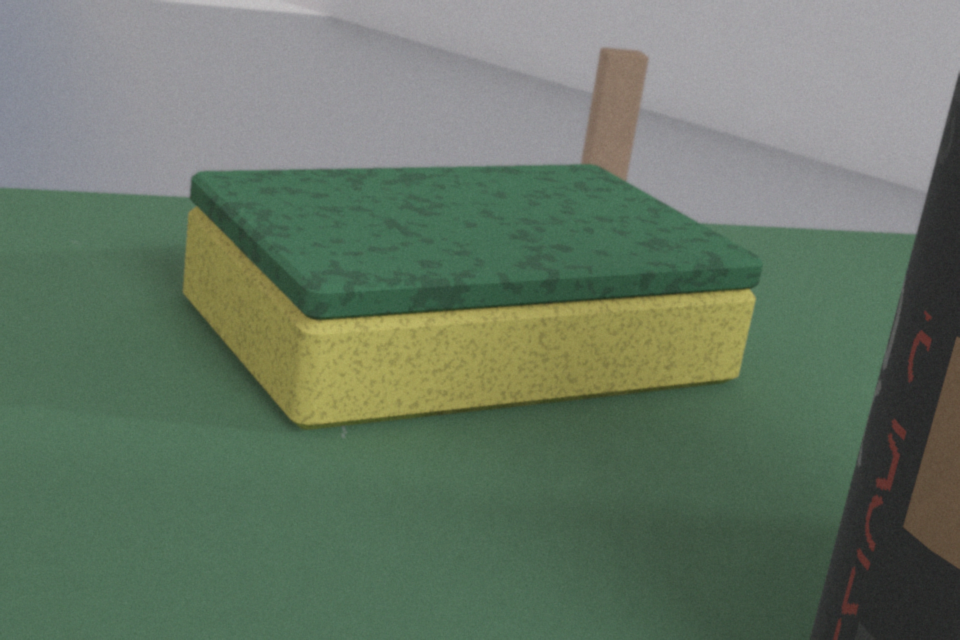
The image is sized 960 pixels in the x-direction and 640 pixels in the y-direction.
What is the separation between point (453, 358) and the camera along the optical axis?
248 millimetres

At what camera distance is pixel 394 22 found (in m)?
4.492

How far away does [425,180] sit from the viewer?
29.1 centimetres

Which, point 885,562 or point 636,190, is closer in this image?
point 885,562

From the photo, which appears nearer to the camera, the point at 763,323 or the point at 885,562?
the point at 885,562

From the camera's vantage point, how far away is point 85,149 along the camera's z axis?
2.993 metres

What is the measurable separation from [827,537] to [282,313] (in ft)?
0.309

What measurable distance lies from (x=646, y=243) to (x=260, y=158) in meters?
2.893

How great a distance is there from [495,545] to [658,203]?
10.6 cm

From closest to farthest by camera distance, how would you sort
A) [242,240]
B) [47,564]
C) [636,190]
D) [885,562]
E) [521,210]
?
[885,562] < [47,564] < [242,240] < [521,210] < [636,190]

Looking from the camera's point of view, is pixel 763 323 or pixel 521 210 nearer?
pixel 521 210

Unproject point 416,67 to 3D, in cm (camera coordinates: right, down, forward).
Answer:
(-17.8, -70.7, 412.5)

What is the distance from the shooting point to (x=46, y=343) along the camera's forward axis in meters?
0.258

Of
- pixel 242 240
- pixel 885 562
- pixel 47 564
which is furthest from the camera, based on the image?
pixel 242 240

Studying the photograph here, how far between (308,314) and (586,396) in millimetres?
60

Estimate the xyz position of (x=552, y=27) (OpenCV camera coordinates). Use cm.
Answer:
(20.5, -82.6, 416.1)

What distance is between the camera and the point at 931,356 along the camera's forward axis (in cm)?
15.7

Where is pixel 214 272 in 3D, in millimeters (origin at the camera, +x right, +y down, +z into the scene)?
(-48, -9, 267)

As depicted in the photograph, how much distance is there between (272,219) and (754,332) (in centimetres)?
11.1

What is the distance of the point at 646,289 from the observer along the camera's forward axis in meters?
0.262

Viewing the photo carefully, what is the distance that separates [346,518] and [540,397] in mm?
55

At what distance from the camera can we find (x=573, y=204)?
0.290 m

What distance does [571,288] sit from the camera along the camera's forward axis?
0.254 metres
